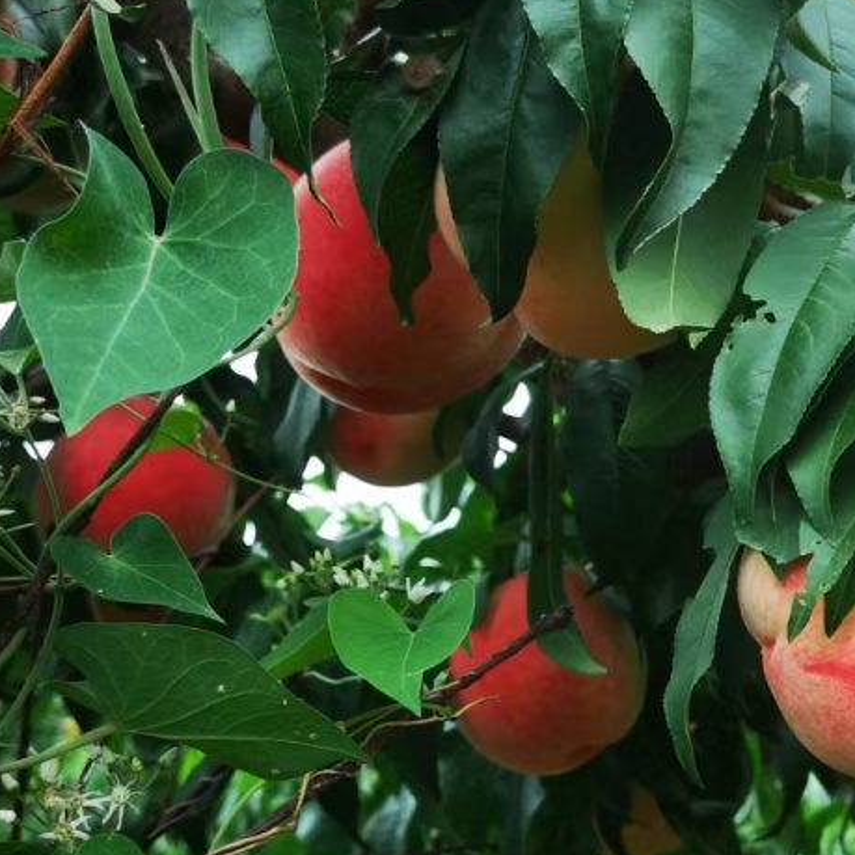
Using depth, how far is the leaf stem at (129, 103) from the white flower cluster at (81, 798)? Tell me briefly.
Straight line: 17.1 cm.
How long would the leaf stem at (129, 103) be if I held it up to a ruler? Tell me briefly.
Looks like 4.9 cm.
